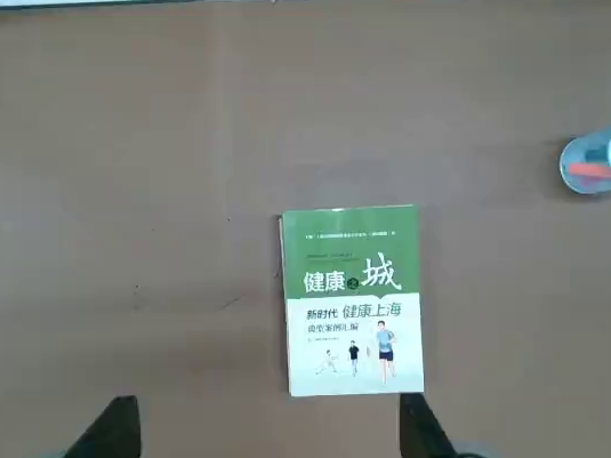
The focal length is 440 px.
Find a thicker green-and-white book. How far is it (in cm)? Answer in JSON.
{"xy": [353, 297], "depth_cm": 57.1}
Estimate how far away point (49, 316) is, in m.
0.602
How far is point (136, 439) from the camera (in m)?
0.138
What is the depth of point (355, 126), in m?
0.611
